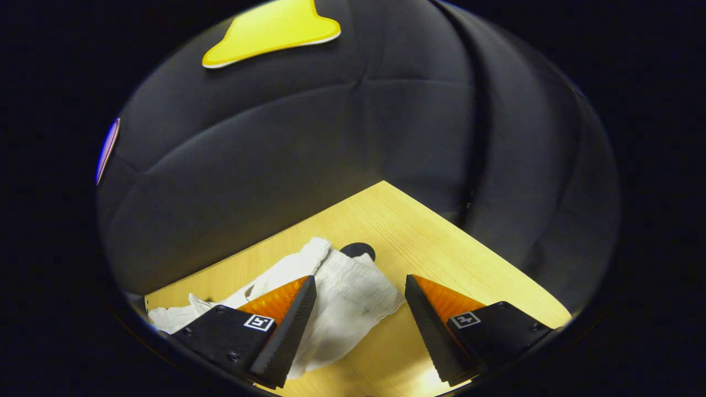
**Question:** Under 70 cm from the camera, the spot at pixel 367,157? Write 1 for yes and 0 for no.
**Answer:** 1

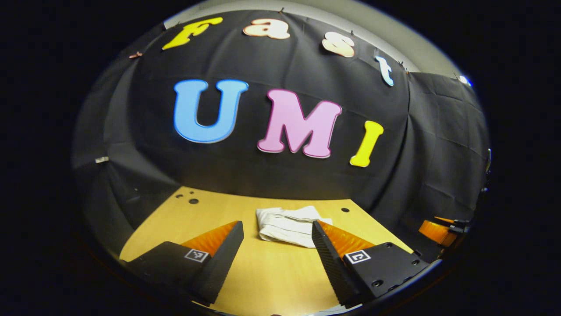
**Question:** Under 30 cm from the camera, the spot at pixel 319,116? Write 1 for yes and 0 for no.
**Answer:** 0

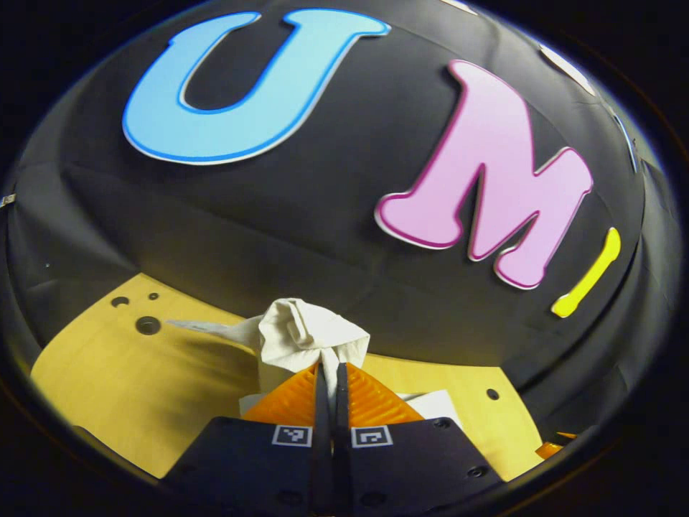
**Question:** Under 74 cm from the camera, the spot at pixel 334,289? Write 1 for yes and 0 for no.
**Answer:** 1

